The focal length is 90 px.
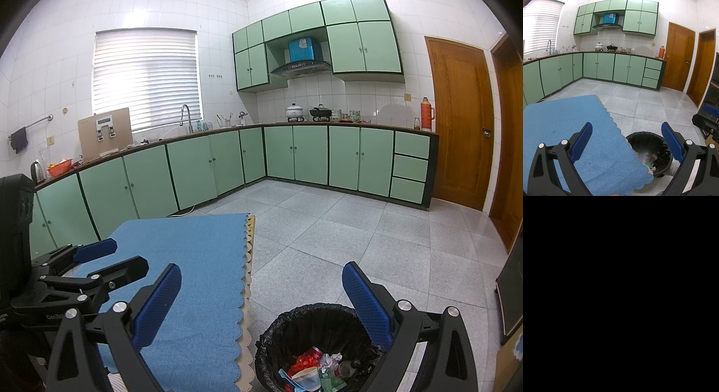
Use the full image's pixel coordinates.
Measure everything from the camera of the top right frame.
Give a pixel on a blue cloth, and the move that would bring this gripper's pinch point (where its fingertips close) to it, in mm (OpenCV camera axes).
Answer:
[566, 128], offset (-240, 89, 195)

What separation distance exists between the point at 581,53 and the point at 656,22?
2068 millimetres

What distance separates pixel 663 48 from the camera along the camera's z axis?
5.949ft

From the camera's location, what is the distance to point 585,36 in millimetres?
2482

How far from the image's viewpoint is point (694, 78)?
208.7 centimetres

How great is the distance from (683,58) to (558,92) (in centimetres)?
339.0

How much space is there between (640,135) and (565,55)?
6.787 feet

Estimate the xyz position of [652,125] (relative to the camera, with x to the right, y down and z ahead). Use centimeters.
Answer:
(40.5, 36.4, 113.1)

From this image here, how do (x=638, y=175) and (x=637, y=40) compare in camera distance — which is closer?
(x=638, y=175)

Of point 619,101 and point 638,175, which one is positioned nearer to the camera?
point 638,175

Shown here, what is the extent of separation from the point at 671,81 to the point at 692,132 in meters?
1.891

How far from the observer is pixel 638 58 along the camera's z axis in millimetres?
1958

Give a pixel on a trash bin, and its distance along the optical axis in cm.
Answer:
(650, 138), 62.2 cm

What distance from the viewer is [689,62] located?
6.863 ft

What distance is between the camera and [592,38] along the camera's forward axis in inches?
97.29

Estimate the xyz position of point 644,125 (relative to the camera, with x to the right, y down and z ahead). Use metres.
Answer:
(0.298, 0.350, 1.130)

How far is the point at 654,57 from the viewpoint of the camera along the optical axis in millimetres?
2338

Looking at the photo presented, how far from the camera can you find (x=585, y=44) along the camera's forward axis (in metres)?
2.615
